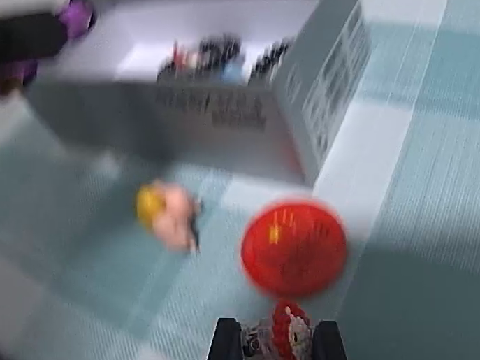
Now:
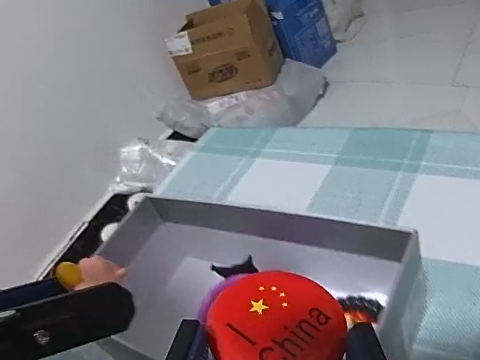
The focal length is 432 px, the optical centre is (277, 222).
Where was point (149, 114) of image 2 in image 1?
out of view
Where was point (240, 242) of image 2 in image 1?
[185, 13]
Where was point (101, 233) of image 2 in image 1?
hidden
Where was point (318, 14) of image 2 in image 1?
out of view
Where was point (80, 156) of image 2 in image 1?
hidden
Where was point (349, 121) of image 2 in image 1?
out of view
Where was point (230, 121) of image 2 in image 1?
out of view
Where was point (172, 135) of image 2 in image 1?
hidden
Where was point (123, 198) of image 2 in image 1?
hidden
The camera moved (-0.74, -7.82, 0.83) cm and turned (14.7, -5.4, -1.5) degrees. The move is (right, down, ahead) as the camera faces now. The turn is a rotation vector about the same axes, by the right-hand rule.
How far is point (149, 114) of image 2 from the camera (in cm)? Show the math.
Match in image 1: out of view, so can't triangulate
Estimated depth ≈ 119.7 cm
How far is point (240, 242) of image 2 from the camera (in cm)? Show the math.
Match in image 1: (185, 13)
Lens distortion: too large to triangulate
Estimated depth ≈ 26.3 cm
